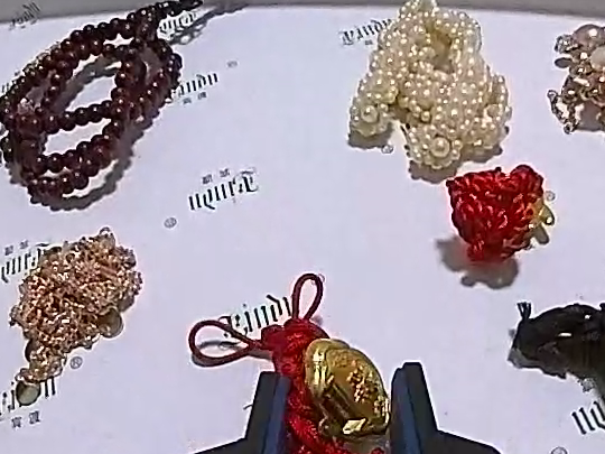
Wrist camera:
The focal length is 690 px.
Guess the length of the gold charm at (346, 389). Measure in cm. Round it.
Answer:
2cm.
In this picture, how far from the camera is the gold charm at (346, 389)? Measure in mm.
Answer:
122mm.
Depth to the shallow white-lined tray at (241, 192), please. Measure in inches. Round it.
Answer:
7in.
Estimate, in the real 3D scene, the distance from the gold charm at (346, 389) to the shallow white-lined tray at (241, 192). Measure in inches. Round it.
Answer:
3in.
